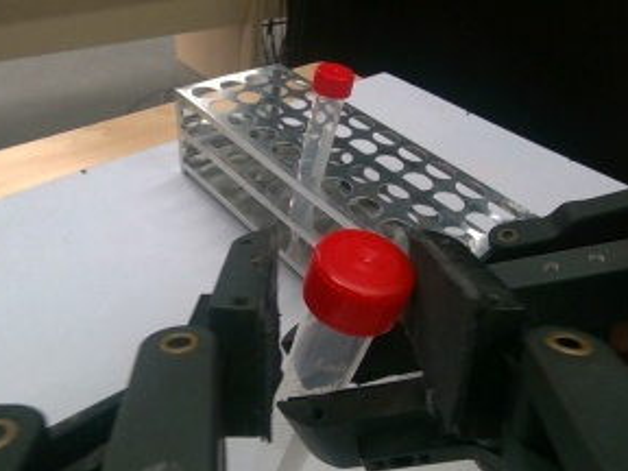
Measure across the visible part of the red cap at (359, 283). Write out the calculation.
Physical size: about 2.0 cm
Edges: (313, 260), (404, 306)
Size in pixels = sqrt((404 - 313)^2 + (306 - 260)^2) = 102 px
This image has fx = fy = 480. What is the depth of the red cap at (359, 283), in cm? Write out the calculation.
Distance = focal length * physical size / size in pixels = 480 * 2.0 / 102 = 9.4 cm
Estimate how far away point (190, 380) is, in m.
0.063
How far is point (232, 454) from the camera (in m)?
0.231
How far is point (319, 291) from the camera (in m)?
0.091
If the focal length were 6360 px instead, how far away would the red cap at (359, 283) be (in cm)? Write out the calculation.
Distance = focal length * physical size / size in pixels = 6360 * 2.0 / 102 = 124.7 cm
